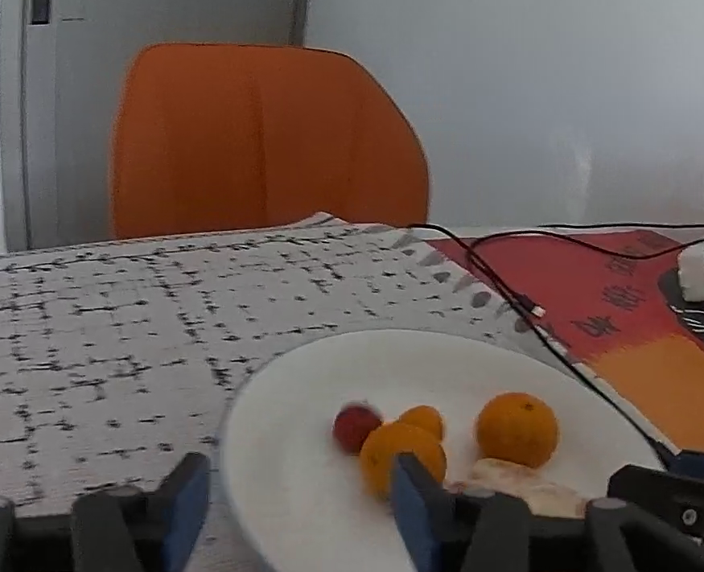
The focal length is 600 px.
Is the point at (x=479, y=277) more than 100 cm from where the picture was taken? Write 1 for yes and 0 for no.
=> 0
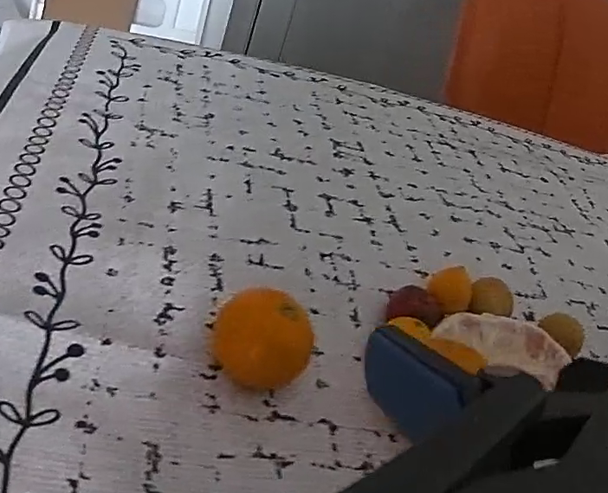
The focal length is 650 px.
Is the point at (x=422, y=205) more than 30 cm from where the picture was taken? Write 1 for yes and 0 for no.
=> 1
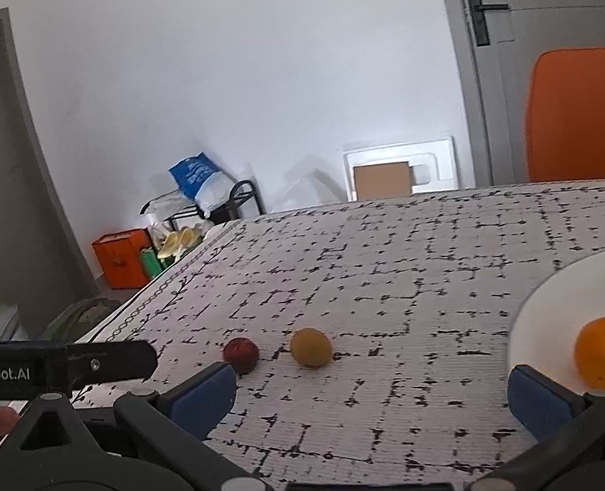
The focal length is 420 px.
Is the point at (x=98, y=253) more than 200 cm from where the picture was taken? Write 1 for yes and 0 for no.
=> 1
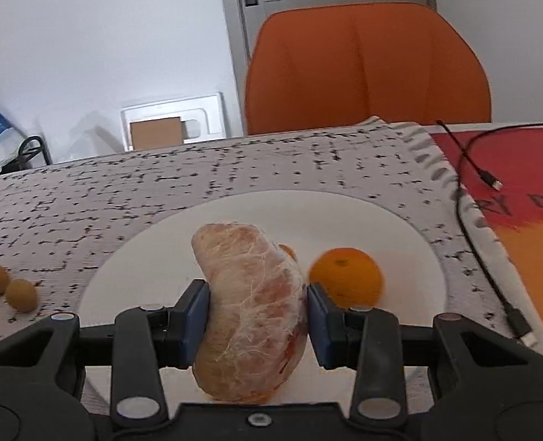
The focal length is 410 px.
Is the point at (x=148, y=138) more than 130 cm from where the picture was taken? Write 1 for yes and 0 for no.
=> 1
